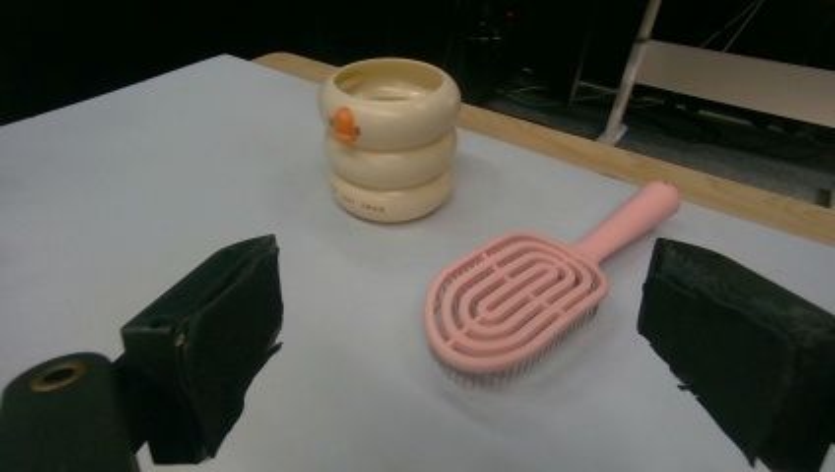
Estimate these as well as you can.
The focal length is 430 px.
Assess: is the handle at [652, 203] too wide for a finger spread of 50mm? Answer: no
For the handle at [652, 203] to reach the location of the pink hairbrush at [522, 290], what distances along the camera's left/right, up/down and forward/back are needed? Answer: 109mm to the left; 54mm down; 61mm back
